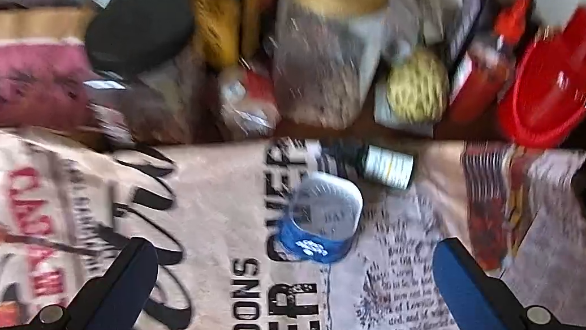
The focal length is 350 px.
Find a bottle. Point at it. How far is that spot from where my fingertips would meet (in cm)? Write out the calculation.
Where the fingertips would meet: at (293, 236), depth ≈ 13.1 cm
Bottle: at (377, 165), depth ≈ 29.6 cm
Ahead = object depth − fingertip depth = 29.6 − 13.1 = 16.5 cm
Right of the fingertips ≈ 7.2 cm
Down from the fingertips ≈ -1.8 cm
Straight-line distance = √(ahead² + right² + down²) = √(16.5² + 7.2² + (-1.8)²) = 18.1 cm
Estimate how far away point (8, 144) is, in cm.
21.9
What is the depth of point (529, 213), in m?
0.319
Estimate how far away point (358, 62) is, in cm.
28.9
